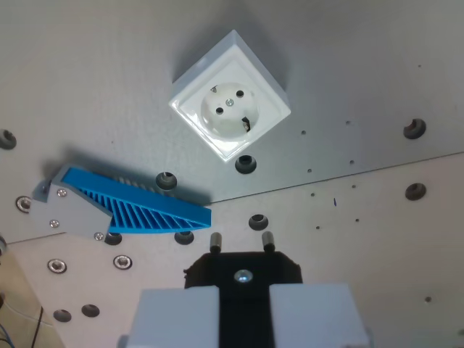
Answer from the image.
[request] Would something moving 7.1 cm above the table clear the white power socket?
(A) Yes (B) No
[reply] A
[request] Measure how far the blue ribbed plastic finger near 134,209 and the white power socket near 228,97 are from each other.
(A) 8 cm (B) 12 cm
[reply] B
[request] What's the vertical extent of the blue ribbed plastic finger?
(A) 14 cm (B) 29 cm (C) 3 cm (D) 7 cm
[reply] C
